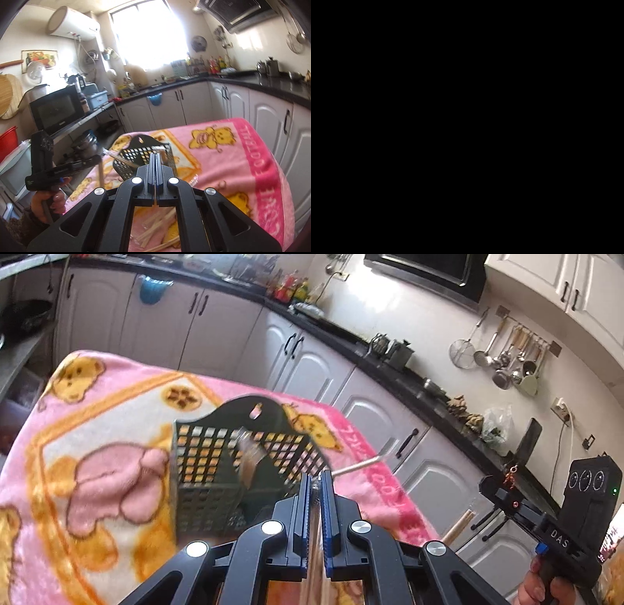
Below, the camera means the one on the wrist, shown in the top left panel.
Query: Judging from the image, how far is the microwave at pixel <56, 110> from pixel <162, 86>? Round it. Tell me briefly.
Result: Approximately 4 feet.
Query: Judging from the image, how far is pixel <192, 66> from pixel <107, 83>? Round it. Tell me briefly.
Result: Approximately 5 feet.
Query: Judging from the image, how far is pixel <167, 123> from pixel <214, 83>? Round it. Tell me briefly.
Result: Approximately 3 feet.
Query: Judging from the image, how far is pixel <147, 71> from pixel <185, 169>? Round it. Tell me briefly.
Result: Approximately 6 feet.
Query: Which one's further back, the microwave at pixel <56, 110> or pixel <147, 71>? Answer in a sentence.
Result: It's pixel <147, 71>.
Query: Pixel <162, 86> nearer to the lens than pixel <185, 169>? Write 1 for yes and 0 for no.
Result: 0
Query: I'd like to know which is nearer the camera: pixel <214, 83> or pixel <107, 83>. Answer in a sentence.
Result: That's pixel <214, 83>.
